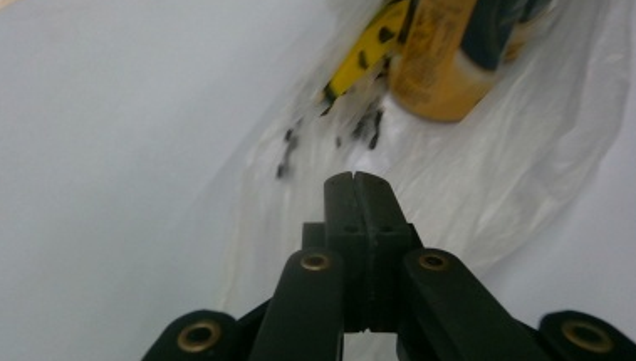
measured depth of pixel (234, 89) = 231 mm
less depth (pixel (509, 36) vs pixel (609, 125)) = Pixel (509, 36)
Euclidean distance pixel (509, 36) to pixel (354, 259) = 146 mm
less depth (pixel (47, 148) vs pixel (354, 259)) = Pixel (354, 259)
pixel (307, 143) depth estimate = 208 mm
